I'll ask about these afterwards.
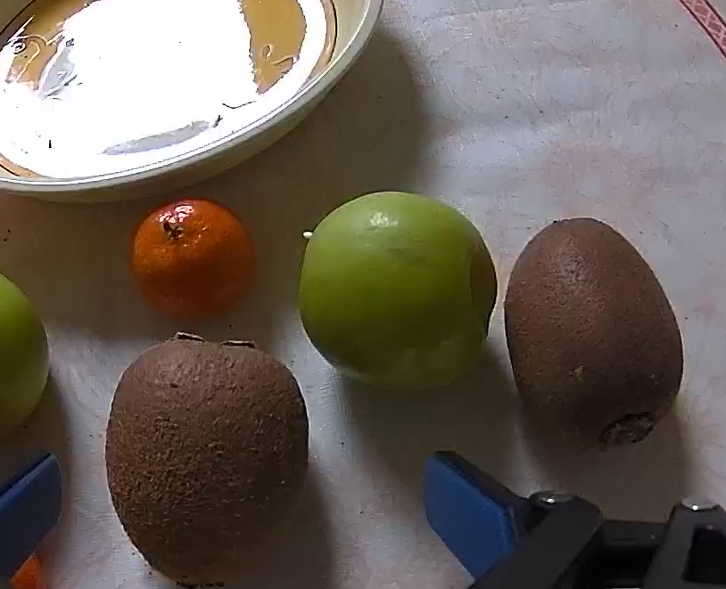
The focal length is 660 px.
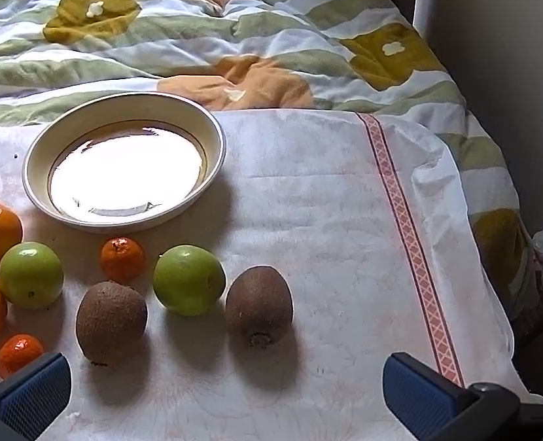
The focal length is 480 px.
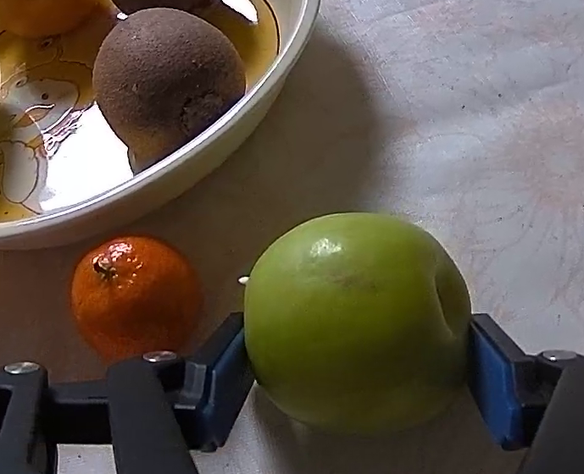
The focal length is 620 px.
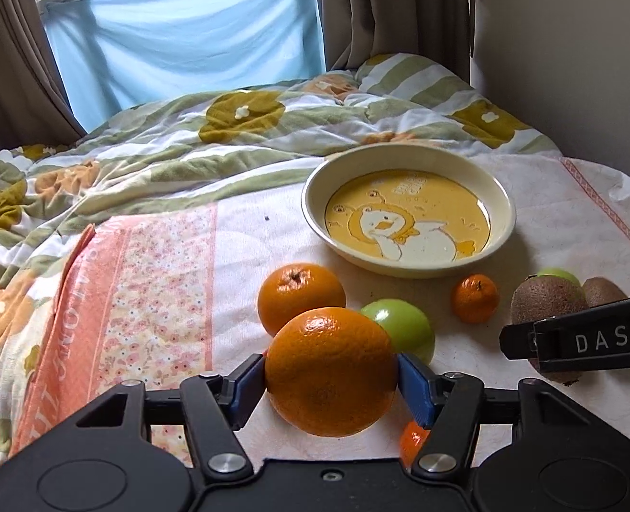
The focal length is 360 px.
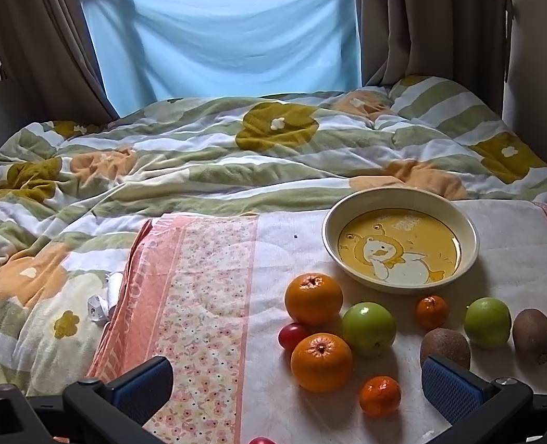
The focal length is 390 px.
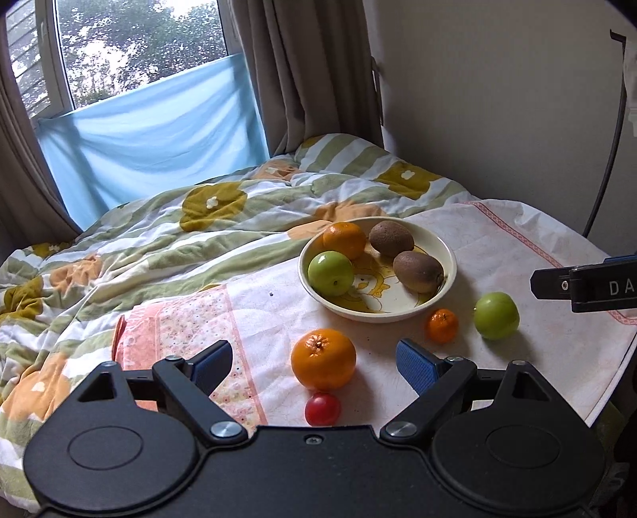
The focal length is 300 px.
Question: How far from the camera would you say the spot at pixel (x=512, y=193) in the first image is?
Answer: The camera is separated from the spot at pixel (x=512, y=193) in the first image by 22.9 cm.

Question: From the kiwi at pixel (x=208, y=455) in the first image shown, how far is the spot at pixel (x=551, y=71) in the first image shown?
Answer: Measured in 3D, the distance from the kiwi at pixel (x=208, y=455) in the first image shown to the spot at pixel (x=551, y=71) in the first image shown is 20.5 cm.

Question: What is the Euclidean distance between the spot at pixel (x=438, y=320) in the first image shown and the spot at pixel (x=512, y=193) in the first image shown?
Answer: The 3D distance between the spot at pixel (x=438, y=320) in the first image shown and the spot at pixel (x=512, y=193) in the first image shown comes to 8.5 cm.

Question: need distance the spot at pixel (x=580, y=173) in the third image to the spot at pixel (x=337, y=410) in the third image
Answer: In the real scene, the spot at pixel (x=580, y=173) in the third image and the spot at pixel (x=337, y=410) in the third image are separated by 12.6 cm, point to point.

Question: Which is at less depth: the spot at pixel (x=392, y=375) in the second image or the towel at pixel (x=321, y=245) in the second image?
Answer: Measured from the camera, the closer of the spot at pixel (x=392, y=375) in the second image and the towel at pixel (x=321, y=245) in the second image is the spot at pixel (x=392, y=375) in the second image.

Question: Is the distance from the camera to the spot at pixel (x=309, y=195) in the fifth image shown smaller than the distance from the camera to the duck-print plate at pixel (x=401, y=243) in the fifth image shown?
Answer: no

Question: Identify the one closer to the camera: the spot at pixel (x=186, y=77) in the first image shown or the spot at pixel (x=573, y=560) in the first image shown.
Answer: Of the two, the spot at pixel (x=186, y=77) in the first image shown and the spot at pixel (x=573, y=560) in the first image shown, the one nearest the camera is the spot at pixel (x=573, y=560) in the first image shown.

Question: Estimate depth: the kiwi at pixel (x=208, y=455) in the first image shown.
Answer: From the lens, the kiwi at pixel (x=208, y=455) in the first image shown is about 14.8 cm away.

